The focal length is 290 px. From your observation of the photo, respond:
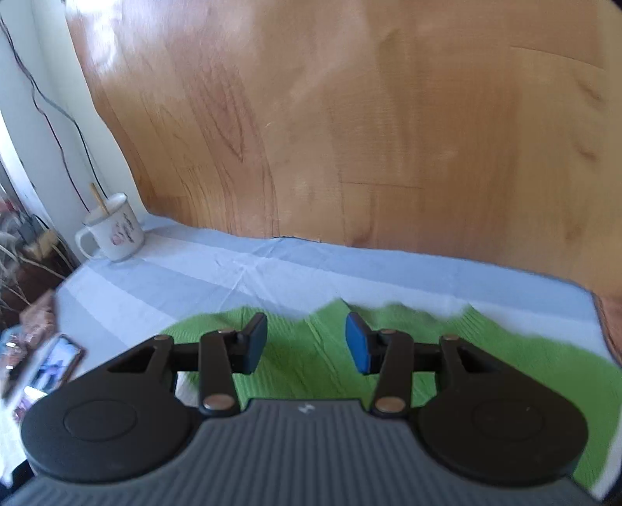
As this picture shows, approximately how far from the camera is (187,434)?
0.145 ft

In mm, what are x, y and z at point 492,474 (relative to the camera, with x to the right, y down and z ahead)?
(32, 38, 33)

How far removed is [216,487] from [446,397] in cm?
5.1

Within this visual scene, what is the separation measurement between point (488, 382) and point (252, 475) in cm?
5.8

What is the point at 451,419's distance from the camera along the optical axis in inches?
1.87

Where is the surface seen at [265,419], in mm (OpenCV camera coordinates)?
(-9, 33, 51)

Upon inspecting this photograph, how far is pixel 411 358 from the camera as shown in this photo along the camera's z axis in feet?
0.258

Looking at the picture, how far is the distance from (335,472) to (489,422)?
0.033 metres

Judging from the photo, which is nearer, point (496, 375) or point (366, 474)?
point (366, 474)

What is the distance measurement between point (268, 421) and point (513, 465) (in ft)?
0.165

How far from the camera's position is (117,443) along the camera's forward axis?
37 millimetres

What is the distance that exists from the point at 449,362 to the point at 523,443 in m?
0.037

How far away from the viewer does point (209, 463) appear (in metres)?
0.038

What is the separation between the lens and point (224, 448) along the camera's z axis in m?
0.042

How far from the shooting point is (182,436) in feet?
0.141

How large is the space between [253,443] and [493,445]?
0.150ft

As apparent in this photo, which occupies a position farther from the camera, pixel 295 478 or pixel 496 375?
pixel 496 375

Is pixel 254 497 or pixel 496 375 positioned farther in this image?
pixel 496 375

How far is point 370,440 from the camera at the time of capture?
0.148ft

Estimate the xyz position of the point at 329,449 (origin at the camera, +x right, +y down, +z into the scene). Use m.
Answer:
(0.003, 0.034, 0.043)

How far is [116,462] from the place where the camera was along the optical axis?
0.108 ft
